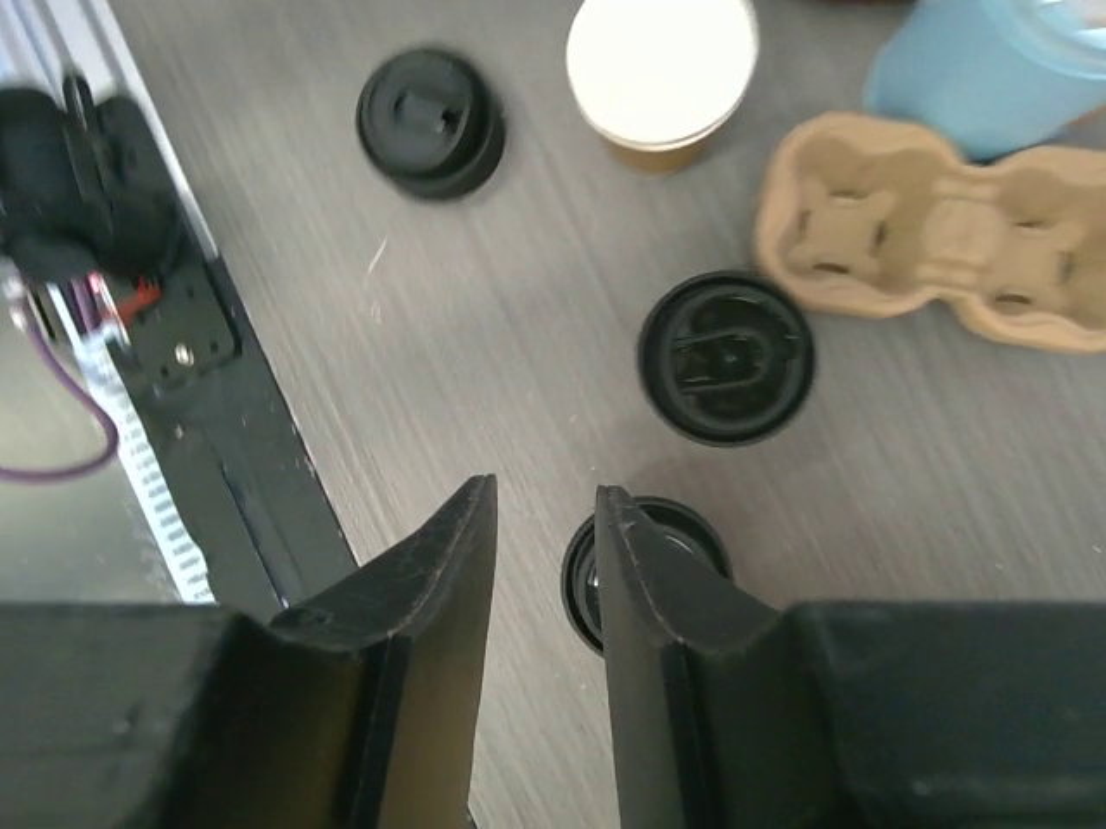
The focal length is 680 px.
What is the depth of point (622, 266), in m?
0.434
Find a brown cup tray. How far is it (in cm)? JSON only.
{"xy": [877, 223], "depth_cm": 40.0}
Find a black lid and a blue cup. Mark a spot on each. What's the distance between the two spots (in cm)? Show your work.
Black lid: pixel (728, 344), depth ≈ 33.0 cm
Blue cup: pixel (996, 73), depth ≈ 30.4 cm
Offset in the image plane ≈ 16.7 cm
Depth offset = 33.0 - 30.4 = 2.6 cm
Straight-line distance = sqrt(offset in the image plane^2 + depth offset^2) = sqrt(16.7^2 + 2.6^2) = 16.9 cm
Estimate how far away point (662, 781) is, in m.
0.068
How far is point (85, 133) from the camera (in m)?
0.367
